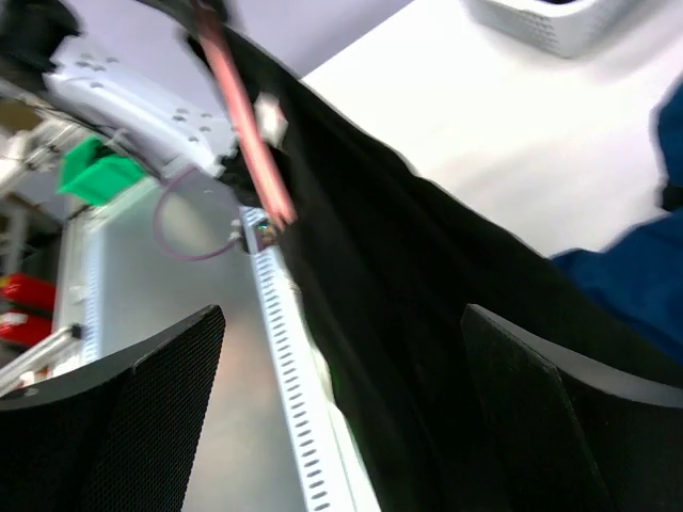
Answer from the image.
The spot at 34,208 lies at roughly 2661 millimetres from the camera.
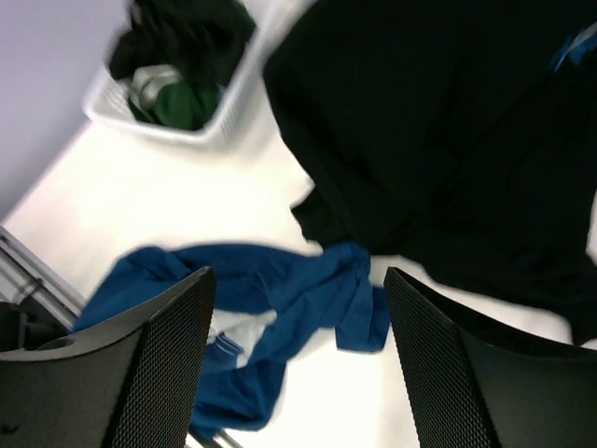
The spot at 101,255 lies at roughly 631 millimetres from the camera.
